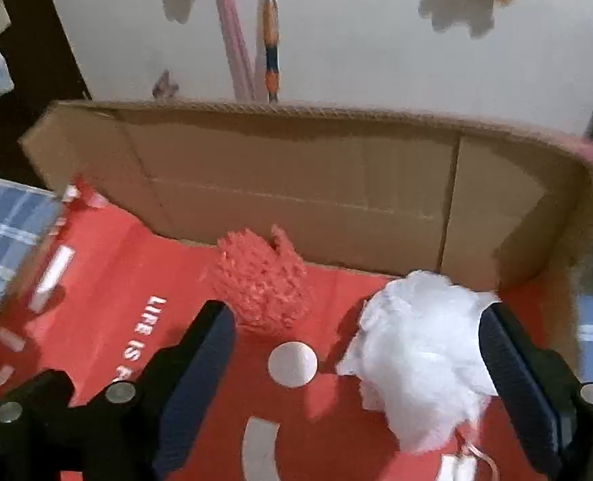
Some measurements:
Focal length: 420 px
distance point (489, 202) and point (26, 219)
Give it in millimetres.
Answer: ~469 mm
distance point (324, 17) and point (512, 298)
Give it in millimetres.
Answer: ~974 mm
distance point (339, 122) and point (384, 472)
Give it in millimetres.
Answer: ~199 mm
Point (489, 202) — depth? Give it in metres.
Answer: ~0.209 m
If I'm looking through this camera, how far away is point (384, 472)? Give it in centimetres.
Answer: ~21.5 cm
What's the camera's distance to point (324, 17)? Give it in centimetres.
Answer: ~99.2 cm
